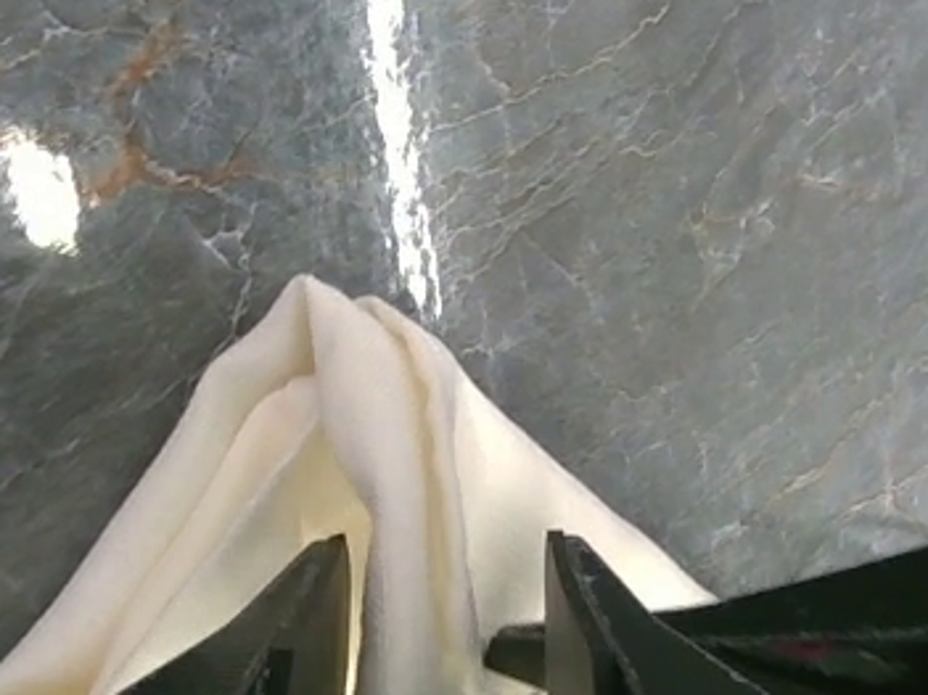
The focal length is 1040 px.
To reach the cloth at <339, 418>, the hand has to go left.
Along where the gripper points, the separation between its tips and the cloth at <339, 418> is 0.8 inches.
